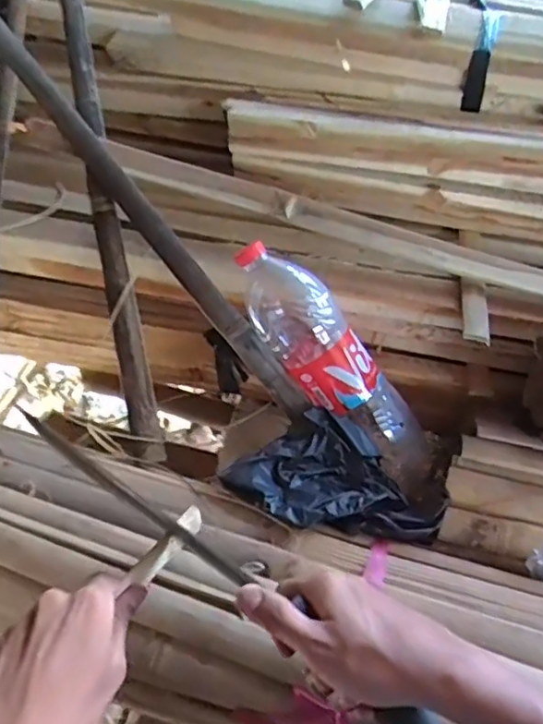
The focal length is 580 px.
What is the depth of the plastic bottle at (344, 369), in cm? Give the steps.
Edge pixels: (245, 246), (422, 487)
Real span: about 32.6 cm
Span in pixels = sqrt((422 - 245)^2 + (487 - 246)^2) = 299 px
Depth = focal length * real span / span in pixels = 580 * 32.6 / 299 = 63.2 cm
